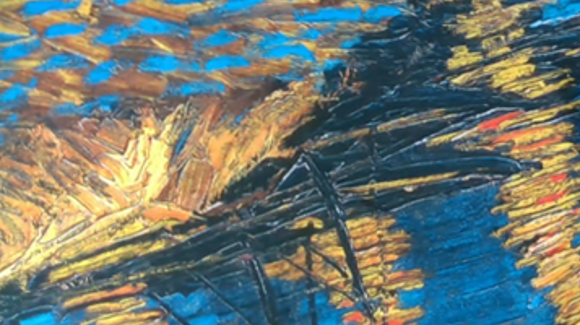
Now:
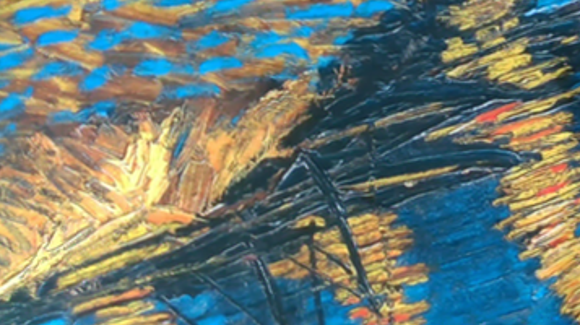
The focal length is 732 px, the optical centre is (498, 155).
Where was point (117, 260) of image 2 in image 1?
[112, 255]
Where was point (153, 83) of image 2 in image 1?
[158, 79]
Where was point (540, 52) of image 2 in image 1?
[543, 63]
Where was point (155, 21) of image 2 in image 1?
[164, 18]
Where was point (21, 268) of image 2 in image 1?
[13, 261]
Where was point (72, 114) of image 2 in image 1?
[75, 107]
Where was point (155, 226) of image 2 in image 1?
[151, 222]
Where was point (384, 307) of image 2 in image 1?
[378, 312]
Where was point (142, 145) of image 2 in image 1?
[143, 140]
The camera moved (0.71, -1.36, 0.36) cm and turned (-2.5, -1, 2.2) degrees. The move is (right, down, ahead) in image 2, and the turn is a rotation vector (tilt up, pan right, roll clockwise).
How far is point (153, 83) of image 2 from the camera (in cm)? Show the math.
Match in image 1: (158, 79)
Lens distortion: small
Corrected for the turn = (158, 79) rotated by (2.5, 1, -2.2) degrees = (168, 60)
Disparity in y = 60 − 83 = -23 px
Pixels from centre = 60 − 155 = -95 px
Depth = (focal length × move down − pixels from centre × move ahead) ÷ disparity = (732 × (-1.36) − (-95) × 0.36) ÷ (-23) = (-995.52 − (-34.2)) ÷ (-23) = -961.32 ÷ (-23) = 41.8 cm
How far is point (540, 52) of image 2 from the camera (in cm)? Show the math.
Match in image 1: (543, 63)
Lens distortion: small
Corrected for the turn = (543, 63) rotated by (2.5, 1, -2.2) degrees = (552, 28)
Disparity in y = 28 − 52 = -24 px
Pixels from centre = 28 − 155 = -127 px
Depth = (focal length × move down − pixels from centre × move ahead) ÷ disparity = (732 × (-1.36) − (-127) × 0.36) ÷ (-24) = (-995.52 − (-45.72)) ÷ (-24) = -949.8 ÷ (-24) = 39.6 cm
